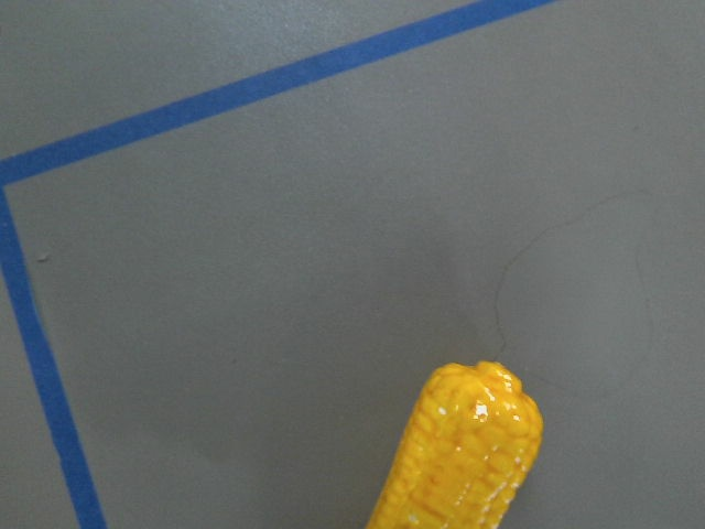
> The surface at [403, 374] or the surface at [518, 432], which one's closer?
The surface at [518, 432].
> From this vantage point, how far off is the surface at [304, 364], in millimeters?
199 mm.
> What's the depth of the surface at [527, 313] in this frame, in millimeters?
203 mm.
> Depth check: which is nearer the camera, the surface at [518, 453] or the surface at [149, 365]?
The surface at [518, 453].
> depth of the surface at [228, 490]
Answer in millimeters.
197 mm.
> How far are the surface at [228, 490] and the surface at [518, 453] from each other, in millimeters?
111 mm.
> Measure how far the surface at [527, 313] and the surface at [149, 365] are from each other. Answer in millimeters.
150 mm.
